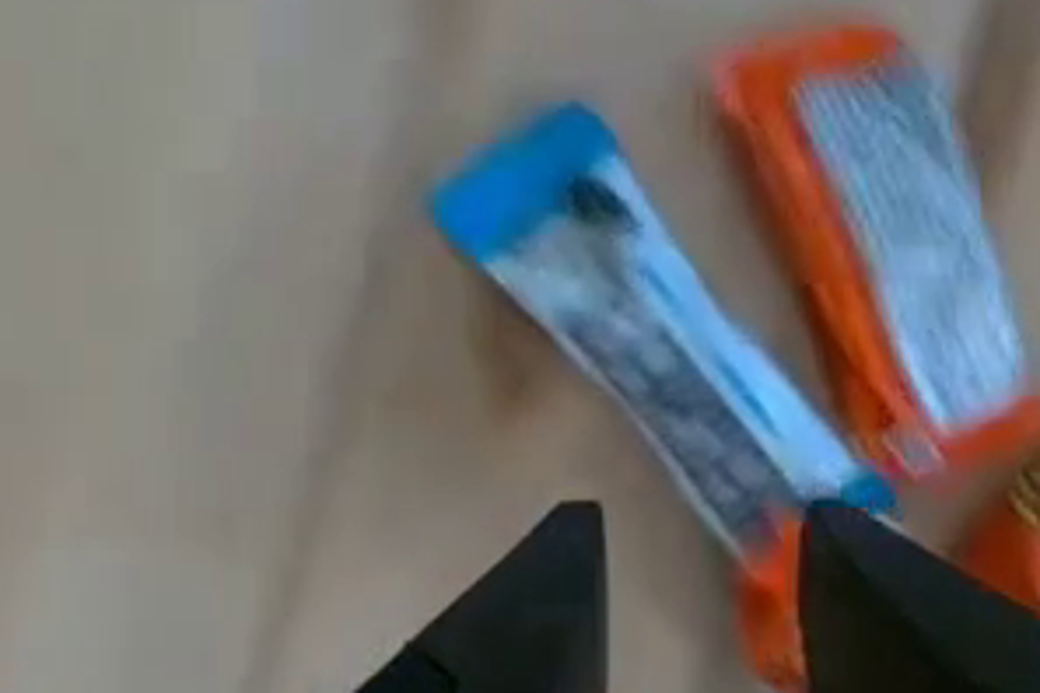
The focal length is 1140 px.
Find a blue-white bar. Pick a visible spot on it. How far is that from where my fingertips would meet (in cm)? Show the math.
Where the fingertips would meet: pixel (721, 546), depth: about 10.9 cm
Blue-white bar: pixel (646, 355), depth: about 19.8 cm
Ahead = object depth - fingertip depth = 19.8 - 10.9 = 8.9 cm
Right of the fingertips: about -0.5 cm
Down from the fingertips: about -1.8 cm
Straight-line distance = sqrt(ahead^2 + right^2 + down^2) = sqrt(8.9^2 + (-0.5)^2 + (-1.8)^2) = 9.1 cm
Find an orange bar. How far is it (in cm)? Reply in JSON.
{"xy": [887, 232], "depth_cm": 20.4}
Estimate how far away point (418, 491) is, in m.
0.206
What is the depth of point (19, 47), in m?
0.194
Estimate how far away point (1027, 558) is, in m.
0.203
